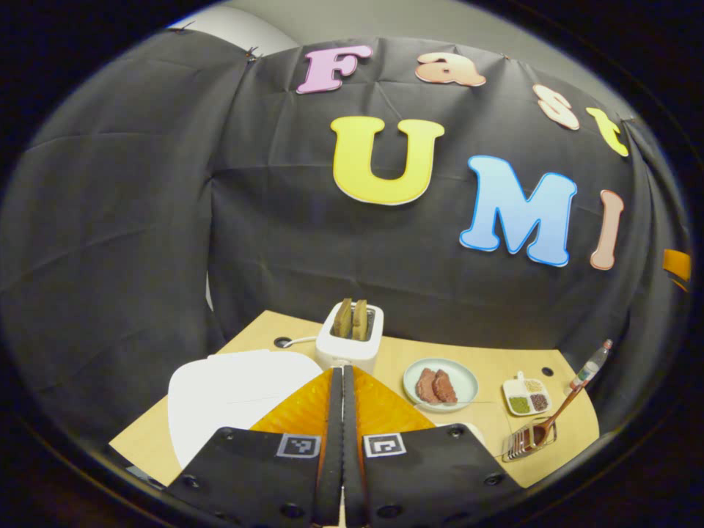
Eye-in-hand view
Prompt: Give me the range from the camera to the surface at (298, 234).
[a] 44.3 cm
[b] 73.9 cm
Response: [b]

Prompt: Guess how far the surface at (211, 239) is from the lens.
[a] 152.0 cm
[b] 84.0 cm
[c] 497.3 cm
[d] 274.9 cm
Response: [b]

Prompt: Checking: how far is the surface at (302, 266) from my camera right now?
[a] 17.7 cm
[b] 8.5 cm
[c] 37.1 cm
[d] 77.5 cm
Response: [d]

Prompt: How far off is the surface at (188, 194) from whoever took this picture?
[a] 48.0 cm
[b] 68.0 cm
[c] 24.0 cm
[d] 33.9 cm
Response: [b]

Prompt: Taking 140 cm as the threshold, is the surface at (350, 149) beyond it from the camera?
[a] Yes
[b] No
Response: [b]

